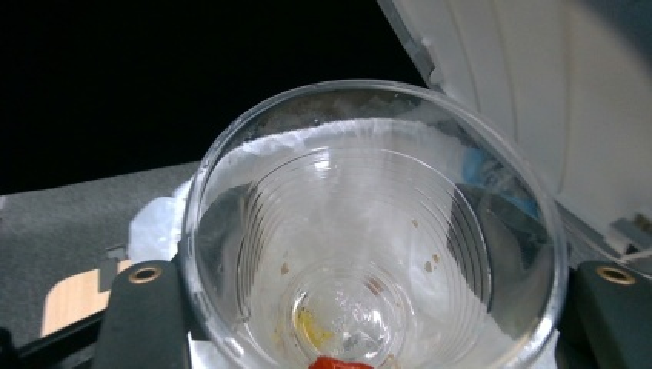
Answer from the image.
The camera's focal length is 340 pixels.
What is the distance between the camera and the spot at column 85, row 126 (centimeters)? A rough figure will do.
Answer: around 101 cm
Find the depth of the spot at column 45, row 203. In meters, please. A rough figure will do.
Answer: around 1.21 m
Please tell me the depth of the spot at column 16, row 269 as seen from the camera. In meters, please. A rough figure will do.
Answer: around 1.04 m
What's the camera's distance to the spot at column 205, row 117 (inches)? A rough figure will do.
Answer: around 44 in
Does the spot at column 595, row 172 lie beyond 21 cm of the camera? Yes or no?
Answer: no
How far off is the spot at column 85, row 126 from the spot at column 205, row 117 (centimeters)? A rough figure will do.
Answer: around 35 cm
